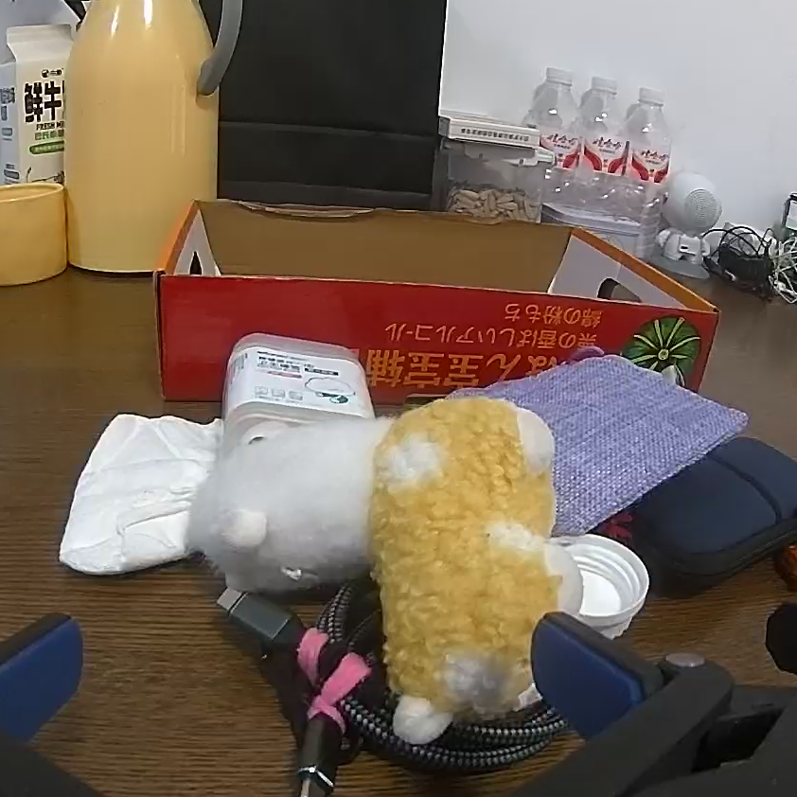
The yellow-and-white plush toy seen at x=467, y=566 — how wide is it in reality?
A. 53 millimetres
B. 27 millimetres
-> A
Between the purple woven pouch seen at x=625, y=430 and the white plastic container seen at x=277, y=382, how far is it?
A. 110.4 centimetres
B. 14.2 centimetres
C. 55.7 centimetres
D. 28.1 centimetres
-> B
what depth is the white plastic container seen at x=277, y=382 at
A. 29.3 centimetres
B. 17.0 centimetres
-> A
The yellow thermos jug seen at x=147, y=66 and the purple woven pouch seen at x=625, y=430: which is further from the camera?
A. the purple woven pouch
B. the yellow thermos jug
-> B
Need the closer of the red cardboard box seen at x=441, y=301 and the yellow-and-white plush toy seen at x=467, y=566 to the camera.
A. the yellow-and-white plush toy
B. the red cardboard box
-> A
